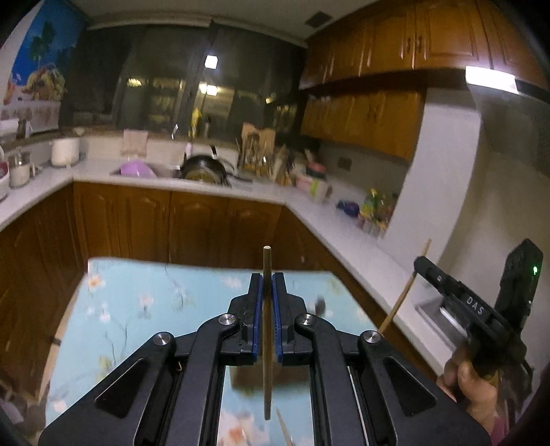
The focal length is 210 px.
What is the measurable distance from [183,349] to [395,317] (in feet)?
2.162

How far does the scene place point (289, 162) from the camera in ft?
5.325

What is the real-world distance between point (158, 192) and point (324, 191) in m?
1.096

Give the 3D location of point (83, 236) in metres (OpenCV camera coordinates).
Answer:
(-1.254, 0.078, 1.070)

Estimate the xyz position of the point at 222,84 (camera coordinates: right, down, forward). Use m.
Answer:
(-0.372, -1.240, 1.546)

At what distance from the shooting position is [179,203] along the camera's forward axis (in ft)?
3.932

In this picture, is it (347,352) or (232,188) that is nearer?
(347,352)

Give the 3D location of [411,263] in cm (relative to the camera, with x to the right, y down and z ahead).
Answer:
(66.2, 17.1, 77.7)

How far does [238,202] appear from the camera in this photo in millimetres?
1299

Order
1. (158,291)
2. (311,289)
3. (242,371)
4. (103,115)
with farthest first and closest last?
(103,115) > (311,289) > (158,291) > (242,371)

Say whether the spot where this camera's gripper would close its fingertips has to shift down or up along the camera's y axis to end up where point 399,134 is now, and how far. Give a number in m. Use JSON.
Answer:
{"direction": "up", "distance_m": 0.482}

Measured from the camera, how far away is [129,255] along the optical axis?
1.237 meters

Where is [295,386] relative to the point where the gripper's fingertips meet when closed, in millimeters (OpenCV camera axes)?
(60, 282, 196)

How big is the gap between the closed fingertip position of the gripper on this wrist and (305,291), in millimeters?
535

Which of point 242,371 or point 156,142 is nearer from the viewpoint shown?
point 242,371

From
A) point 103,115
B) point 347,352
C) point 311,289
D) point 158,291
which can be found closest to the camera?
point 347,352

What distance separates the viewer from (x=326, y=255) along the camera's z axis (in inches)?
35.70

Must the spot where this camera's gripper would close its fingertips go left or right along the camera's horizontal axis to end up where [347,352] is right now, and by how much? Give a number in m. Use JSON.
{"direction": "right", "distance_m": 0.030}

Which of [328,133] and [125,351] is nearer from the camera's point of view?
[125,351]

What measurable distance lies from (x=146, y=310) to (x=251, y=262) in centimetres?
112.7

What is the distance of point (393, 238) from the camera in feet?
2.966

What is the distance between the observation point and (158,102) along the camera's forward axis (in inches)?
57.04

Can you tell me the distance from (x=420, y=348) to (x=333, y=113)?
4.944 feet

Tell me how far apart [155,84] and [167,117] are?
1.178 ft

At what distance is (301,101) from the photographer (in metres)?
1.793

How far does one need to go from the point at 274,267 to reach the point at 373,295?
0.859 m

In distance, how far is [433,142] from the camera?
0.674 metres
